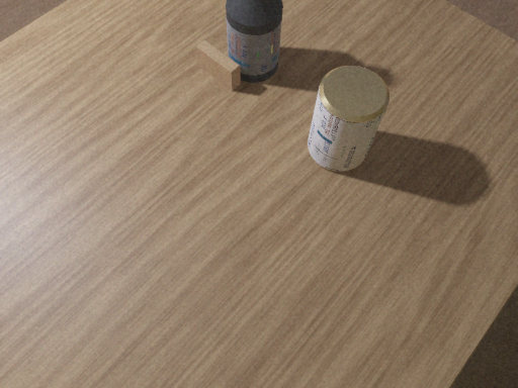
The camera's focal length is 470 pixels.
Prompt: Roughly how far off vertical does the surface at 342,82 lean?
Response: 90°

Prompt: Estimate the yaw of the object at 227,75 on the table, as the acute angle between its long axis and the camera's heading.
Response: 50°

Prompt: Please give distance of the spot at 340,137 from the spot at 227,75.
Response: 185 millimetres

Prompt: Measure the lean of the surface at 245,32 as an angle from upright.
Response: 0°

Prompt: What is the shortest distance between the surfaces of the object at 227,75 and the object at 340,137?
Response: 119 millimetres

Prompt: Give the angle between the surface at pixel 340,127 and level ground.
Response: 90°

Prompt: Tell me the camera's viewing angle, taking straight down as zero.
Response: 27°

